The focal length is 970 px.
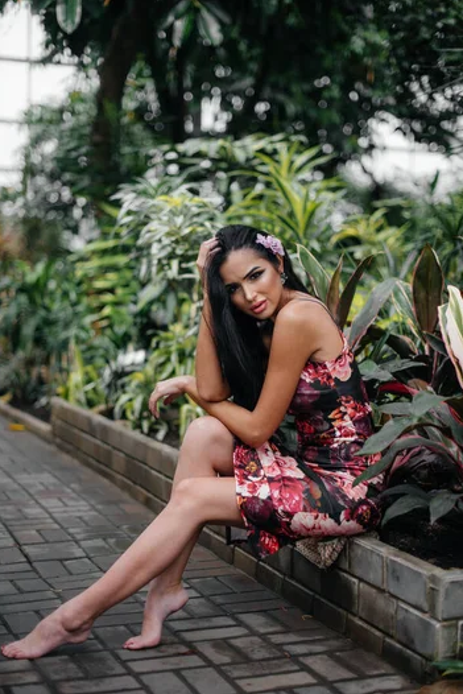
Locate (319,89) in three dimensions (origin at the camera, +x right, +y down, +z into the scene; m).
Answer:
(0.96, -2.81, 10.63)

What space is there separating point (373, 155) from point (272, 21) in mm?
4601

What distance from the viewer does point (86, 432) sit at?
6.13 metres

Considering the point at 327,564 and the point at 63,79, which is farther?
the point at 63,79

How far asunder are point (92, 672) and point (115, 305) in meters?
4.31

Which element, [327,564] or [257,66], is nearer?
[327,564]

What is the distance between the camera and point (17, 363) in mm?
8552

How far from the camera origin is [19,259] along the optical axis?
32.9 ft

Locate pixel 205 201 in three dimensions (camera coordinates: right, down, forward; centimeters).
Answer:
(-15, -82, 546)

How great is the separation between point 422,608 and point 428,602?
36mm

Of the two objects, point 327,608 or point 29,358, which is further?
point 29,358

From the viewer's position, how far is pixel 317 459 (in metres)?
3.22

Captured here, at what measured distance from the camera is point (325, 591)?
331 cm

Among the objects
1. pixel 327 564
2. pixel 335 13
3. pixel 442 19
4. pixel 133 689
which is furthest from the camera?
pixel 335 13

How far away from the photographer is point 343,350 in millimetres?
3229

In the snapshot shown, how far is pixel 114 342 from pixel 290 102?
4.67 m

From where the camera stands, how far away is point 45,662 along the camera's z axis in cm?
290

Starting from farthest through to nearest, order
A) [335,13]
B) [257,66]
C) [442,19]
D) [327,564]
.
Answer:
[257,66] > [335,13] > [442,19] > [327,564]

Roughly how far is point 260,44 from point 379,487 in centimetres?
641

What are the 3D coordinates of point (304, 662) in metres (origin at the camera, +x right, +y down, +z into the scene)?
(0.22, 0.97, 2.96)

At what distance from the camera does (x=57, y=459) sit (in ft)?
20.8

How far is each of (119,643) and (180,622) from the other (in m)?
0.29

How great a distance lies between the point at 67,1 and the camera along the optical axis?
5.42 meters
